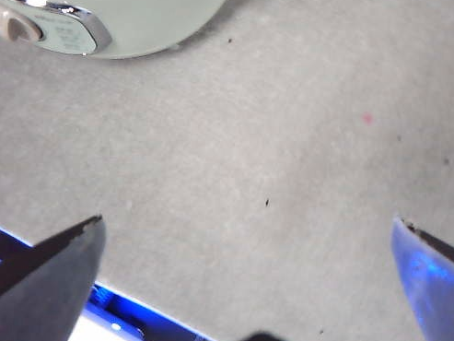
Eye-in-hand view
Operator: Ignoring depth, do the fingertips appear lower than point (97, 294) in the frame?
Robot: no
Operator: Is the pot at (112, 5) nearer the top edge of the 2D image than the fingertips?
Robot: yes
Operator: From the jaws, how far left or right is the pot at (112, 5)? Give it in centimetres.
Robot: left: 10
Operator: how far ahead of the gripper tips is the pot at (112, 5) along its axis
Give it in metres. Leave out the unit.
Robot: 0.19
